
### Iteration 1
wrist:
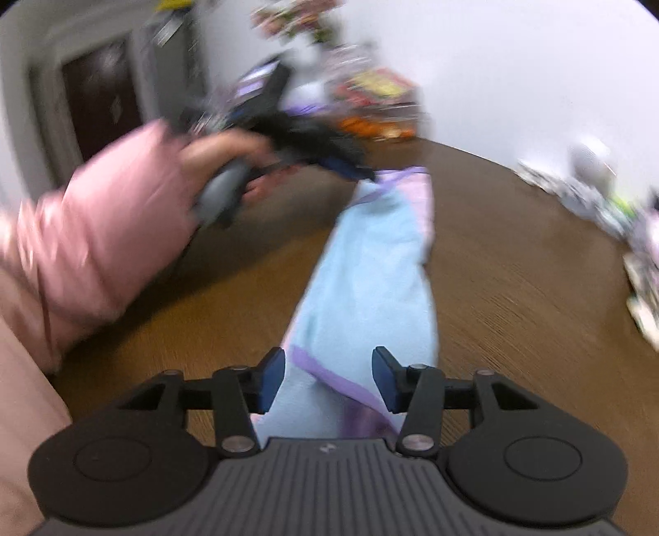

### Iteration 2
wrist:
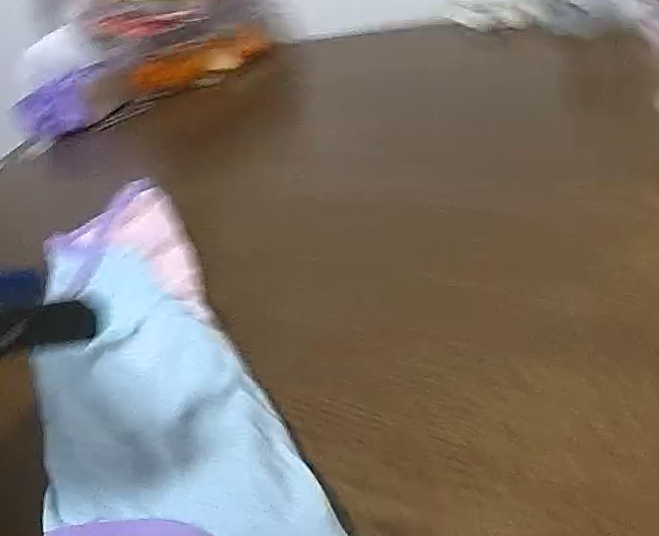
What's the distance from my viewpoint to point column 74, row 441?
approx. 0.353 m
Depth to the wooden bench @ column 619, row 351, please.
approx. 0.282 m
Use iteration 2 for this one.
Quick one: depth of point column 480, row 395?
approx. 0.291 m
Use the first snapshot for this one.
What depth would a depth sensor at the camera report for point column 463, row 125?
approx. 0.640 m
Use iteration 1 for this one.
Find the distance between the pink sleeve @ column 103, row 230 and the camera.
approx. 0.209 m
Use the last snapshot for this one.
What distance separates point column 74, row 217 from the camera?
approx. 0.677 m
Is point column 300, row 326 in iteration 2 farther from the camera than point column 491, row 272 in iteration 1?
yep
